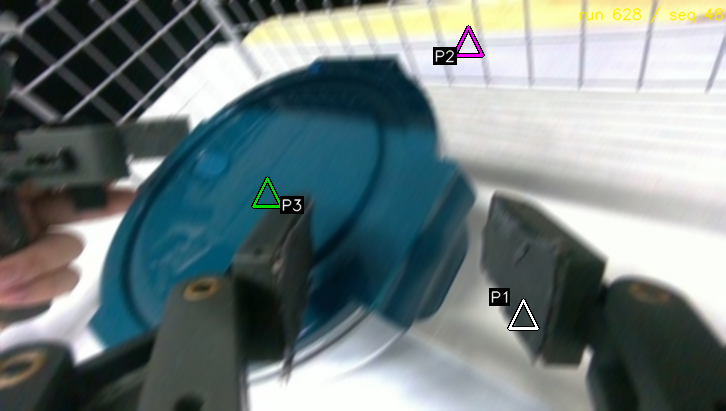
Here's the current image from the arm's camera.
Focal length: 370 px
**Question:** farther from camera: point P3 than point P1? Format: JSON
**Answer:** {"result": true}

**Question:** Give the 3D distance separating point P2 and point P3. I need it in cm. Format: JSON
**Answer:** {"result_cm": 20.4}

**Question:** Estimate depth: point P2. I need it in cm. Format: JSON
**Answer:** {"result_cm": 27.6}

